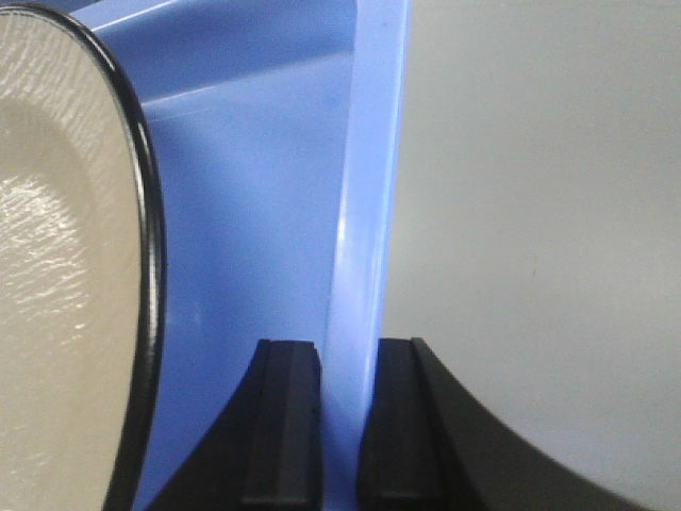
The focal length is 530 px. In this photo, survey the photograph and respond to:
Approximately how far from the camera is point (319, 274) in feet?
0.502

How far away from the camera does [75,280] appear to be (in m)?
0.145

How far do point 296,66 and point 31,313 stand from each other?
0.358 ft

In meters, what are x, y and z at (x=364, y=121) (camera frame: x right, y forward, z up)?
(0.005, 0.106, 0.023)

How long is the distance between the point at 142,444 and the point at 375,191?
0.234 ft

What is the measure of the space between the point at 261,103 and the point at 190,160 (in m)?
0.031

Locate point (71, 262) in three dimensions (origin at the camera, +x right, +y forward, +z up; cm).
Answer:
(-7.5, 14.7, -0.7)

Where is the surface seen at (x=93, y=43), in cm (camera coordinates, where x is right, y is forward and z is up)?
(-6.5, 14.0, 5.2)

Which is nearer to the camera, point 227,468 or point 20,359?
point 227,468

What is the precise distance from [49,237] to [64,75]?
0.047m

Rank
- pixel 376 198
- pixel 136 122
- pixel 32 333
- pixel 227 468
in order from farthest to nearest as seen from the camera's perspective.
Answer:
pixel 32 333
pixel 136 122
pixel 376 198
pixel 227 468

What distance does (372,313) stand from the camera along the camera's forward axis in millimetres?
99

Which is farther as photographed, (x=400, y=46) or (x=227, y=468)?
(x=400, y=46)

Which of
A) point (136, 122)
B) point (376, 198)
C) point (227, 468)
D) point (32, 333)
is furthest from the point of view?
point (32, 333)

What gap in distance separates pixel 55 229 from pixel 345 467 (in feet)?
0.372

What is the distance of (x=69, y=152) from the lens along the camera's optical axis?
0.490ft

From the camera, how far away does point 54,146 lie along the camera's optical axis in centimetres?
15.4

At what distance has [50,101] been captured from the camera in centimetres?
15.3

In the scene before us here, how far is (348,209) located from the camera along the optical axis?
102mm

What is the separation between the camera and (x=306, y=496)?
0.066 meters

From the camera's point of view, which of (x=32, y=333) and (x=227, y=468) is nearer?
(x=227, y=468)

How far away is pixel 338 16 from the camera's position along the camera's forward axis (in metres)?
0.155

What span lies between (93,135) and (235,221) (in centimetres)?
4.7
